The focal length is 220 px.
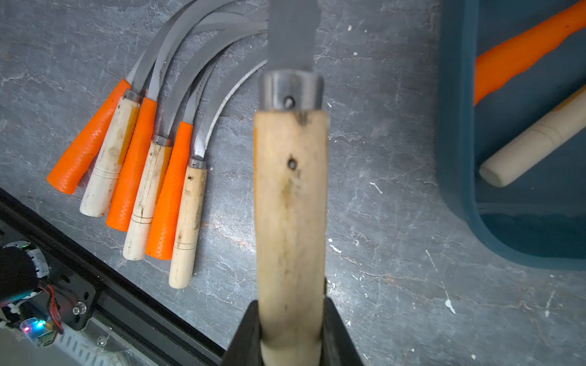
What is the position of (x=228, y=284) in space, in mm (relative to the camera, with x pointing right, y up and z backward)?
(-76, -111, -257)

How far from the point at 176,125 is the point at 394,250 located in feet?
0.871

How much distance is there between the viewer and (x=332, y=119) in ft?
0.741

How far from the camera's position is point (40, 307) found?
0.899 feet

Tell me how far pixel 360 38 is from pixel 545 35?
0.141 meters

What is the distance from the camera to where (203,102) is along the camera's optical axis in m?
0.243

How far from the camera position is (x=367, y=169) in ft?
0.738

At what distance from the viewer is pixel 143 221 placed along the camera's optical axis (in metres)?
0.242

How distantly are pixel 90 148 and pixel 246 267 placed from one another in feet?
0.719

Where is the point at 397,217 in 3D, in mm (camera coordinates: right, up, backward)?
(106, -33, -225)

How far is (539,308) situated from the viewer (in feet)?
0.699

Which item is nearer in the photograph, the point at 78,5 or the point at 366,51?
the point at 366,51

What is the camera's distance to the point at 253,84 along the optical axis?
0.234 metres

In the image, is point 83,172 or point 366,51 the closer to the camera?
point 366,51

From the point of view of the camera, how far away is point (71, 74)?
264 mm

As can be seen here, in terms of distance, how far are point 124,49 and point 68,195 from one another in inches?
7.34

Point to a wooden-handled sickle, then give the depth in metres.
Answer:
[290, 193], 0.056 metres

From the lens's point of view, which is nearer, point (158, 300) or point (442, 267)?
point (442, 267)
